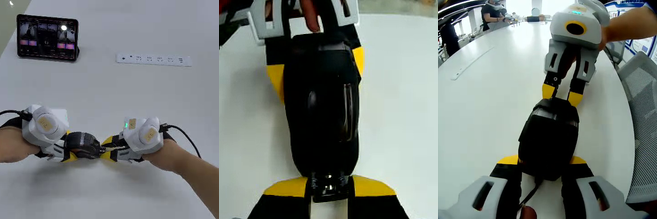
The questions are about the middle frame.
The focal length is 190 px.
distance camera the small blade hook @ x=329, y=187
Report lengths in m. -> I'd estimate 0.123 metres.
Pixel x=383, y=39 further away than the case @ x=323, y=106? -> Yep.
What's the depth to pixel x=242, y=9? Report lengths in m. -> 0.874 metres, roughly.
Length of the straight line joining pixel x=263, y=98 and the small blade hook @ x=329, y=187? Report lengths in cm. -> Estimated: 14.0 centimetres.
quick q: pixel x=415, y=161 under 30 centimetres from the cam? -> Yep.
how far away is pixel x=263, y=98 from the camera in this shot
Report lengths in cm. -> It's roughly 21.9 centimetres from the lens.
